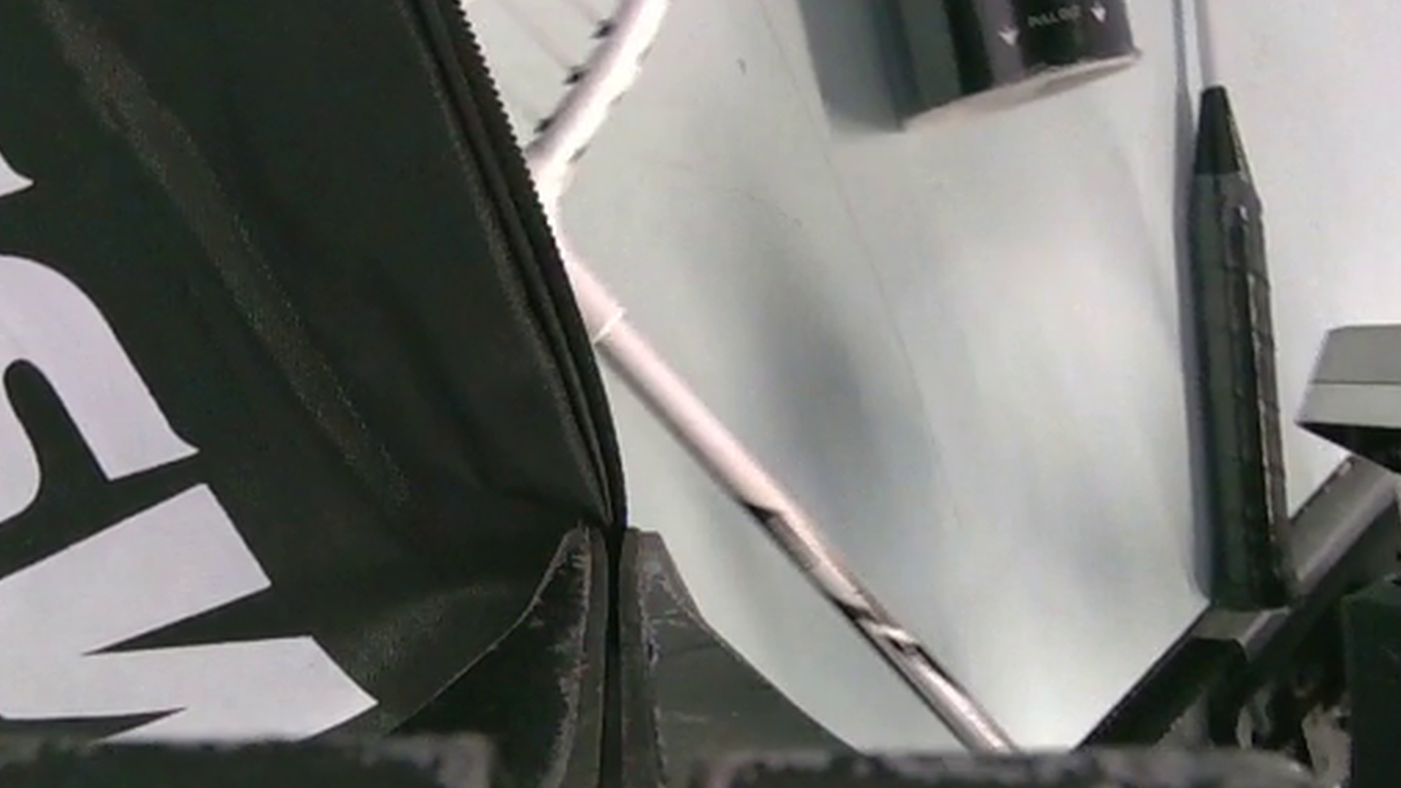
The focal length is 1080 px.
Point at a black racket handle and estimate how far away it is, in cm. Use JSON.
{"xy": [1225, 239], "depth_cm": 40.5}
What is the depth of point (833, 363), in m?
0.317
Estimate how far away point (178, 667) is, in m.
0.202
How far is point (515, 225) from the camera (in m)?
0.145
